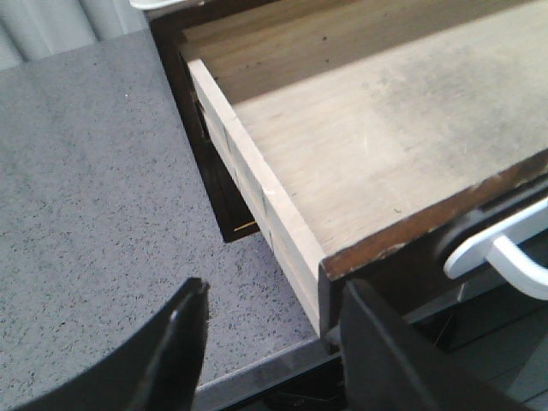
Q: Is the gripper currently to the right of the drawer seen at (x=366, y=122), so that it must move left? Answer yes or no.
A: No
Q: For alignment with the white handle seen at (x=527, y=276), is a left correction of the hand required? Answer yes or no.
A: No
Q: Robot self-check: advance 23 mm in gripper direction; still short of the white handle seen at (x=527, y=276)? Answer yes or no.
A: Yes
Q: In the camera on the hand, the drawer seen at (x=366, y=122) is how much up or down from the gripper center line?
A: 12 mm up in the wrist view.
